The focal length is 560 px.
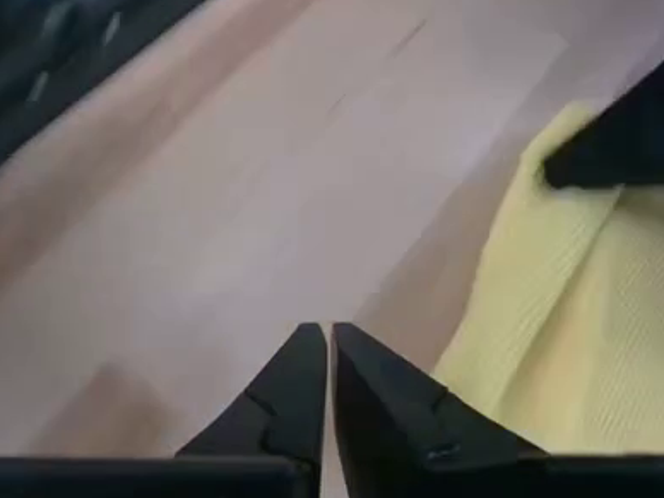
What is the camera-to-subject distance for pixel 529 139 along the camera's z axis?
0.212 meters

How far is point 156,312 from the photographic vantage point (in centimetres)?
14.5

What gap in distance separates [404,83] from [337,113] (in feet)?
0.099

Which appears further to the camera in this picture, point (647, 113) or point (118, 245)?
point (647, 113)

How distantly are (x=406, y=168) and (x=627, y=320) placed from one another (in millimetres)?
96

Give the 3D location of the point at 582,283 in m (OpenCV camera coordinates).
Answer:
(0.086, 0.012, 0.203)

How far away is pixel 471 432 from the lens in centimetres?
6.6

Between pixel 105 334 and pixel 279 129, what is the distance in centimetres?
8.1

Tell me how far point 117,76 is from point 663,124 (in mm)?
165

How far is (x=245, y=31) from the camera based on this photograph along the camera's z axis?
17.7cm

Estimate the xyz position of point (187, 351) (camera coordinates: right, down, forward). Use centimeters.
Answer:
(-3.9, 2.8, 14.6)

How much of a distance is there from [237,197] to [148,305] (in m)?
0.041

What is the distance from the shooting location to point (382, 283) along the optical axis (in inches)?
6.87

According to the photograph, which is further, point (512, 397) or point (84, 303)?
point (512, 397)

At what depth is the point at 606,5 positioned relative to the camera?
0.817 ft

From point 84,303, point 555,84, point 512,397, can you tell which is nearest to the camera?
point 84,303

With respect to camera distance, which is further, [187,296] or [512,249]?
[512,249]

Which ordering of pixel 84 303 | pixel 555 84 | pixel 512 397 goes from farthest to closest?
1. pixel 555 84
2. pixel 512 397
3. pixel 84 303

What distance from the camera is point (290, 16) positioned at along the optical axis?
0.607 ft

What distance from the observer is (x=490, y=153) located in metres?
0.204

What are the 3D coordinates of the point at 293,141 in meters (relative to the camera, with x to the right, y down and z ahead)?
(-0.012, -0.034, 0.174)

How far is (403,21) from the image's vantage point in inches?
7.99

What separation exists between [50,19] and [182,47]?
0.038 meters
